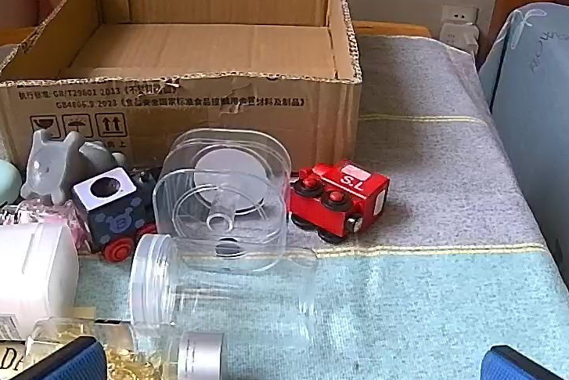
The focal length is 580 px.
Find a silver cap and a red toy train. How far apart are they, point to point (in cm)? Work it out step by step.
Silver cap: pixel (199, 353), depth ≈ 24.8 cm
Red toy train: pixel (339, 198), depth ≈ 34.8 cm
Offset in the image plane ≈ 9.7 cm
Depth offset = 34.8 - 24.8 = 10.0 cm
Total distance = √(offset in the image plane² + depth offset²) = √(9.7² + 10.0²) = 13.9 cm
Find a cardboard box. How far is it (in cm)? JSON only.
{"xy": [143, 56], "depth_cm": 51.1}
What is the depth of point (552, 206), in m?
0.85
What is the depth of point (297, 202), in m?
0.36
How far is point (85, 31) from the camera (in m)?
0.53
